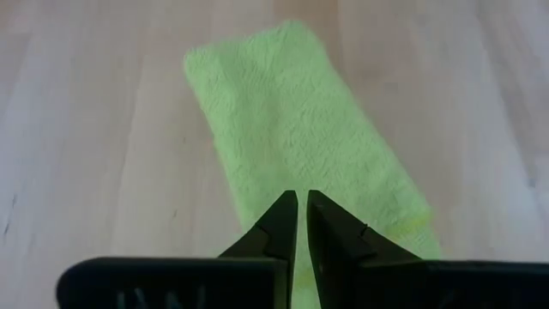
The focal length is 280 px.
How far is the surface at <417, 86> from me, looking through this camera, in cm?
17.6 cm.
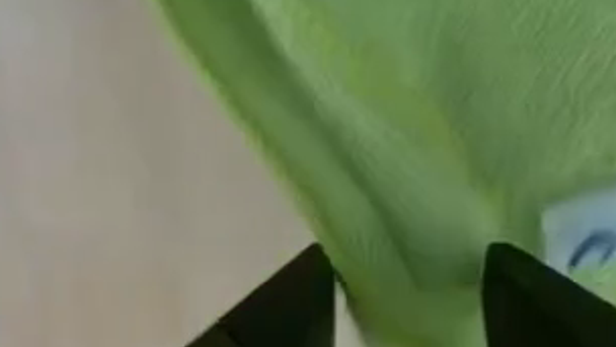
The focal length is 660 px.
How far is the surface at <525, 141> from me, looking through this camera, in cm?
13.0 cm.
